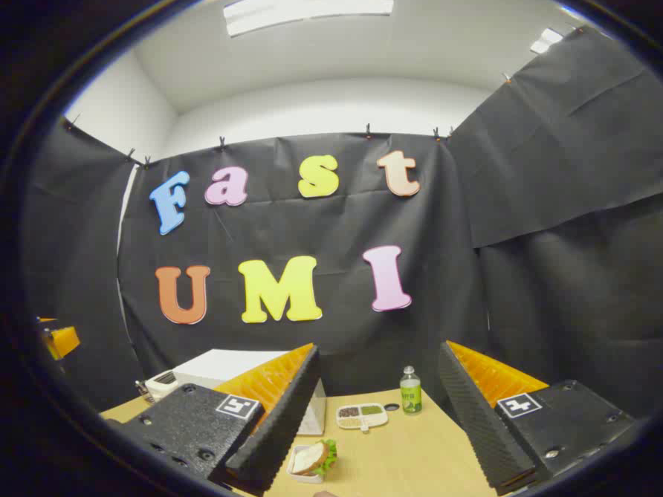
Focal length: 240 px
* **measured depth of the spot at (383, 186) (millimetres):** 1091
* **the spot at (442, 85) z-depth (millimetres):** 1674
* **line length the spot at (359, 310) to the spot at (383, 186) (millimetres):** 662
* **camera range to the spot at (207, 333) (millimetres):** 895
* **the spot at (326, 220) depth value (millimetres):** 1067
